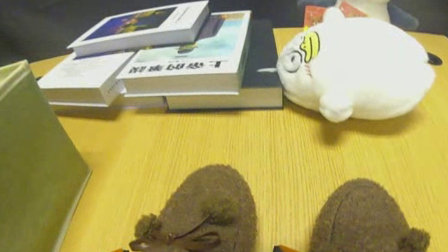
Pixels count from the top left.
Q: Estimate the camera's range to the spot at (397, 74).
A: It's 27.0 cm away.
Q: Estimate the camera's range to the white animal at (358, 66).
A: It's 28.2 cm away.
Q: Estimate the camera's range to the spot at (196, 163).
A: It's 31.5 cm away.
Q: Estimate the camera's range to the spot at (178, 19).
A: It's 44.4 cm away.
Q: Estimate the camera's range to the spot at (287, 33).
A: It's 58.4 cm away.
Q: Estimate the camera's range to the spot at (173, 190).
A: It's 29.1 cm away.
